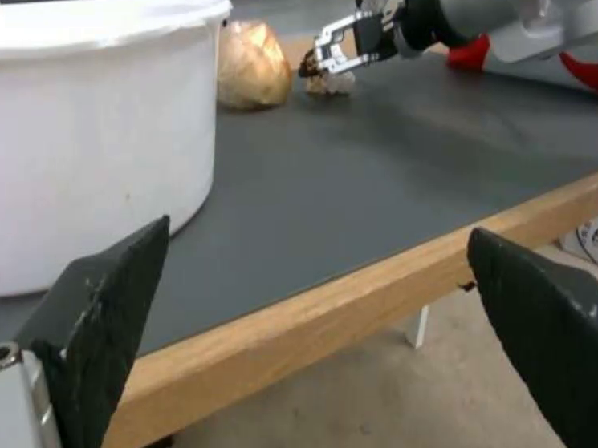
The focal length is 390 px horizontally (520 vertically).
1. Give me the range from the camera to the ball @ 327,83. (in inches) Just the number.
17.4
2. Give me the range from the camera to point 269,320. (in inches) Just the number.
7.0
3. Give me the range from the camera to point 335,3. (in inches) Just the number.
130.3
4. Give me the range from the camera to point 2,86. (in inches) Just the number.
5.4
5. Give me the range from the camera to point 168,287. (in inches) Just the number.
7.5
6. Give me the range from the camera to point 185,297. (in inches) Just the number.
7.3
